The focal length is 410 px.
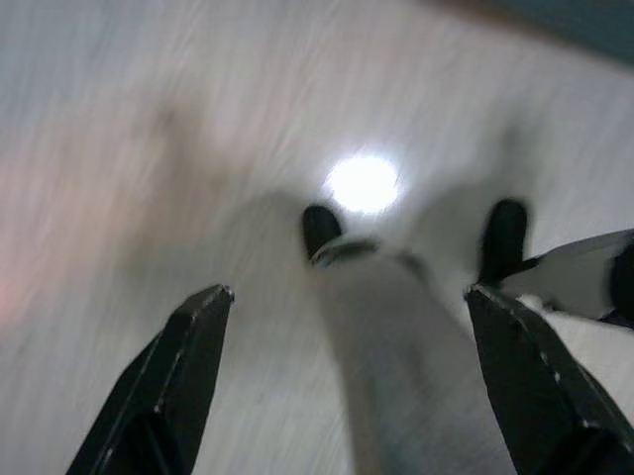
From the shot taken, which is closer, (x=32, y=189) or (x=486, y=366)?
(x=486, y=366)

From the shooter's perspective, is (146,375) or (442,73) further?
(442,73)

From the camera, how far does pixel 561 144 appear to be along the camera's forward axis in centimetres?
61.4

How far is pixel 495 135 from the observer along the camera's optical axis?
23.86 inches

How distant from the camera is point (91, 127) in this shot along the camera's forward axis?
1.879ft

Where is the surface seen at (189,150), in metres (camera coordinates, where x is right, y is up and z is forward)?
(-0.192, 0.125, 0.585)

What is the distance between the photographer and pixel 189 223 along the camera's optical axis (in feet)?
1.963

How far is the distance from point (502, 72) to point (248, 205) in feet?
1.395

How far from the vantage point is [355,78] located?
1.915 ft

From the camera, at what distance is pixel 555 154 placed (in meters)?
0.616

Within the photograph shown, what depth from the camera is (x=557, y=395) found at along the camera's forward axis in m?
0.072

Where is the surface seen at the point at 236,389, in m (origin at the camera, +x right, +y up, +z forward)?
(-0.133, -0.238, 0.626)

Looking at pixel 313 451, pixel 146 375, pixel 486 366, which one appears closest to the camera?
pixel 146 375

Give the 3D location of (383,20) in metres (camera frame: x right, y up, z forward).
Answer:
(0.089, 0.310, 0.574)

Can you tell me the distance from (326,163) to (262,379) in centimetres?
34.7

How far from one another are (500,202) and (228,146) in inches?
16.66

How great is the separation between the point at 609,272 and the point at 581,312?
0.060 metres

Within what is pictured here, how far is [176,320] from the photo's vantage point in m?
0.086

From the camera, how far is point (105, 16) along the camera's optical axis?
554mm

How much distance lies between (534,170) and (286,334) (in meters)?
0.457

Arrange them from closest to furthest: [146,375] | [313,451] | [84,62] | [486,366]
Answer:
[146,375] → [486,366] → [84,62] → [313,451]

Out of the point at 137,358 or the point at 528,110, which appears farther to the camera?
the point at 528,110
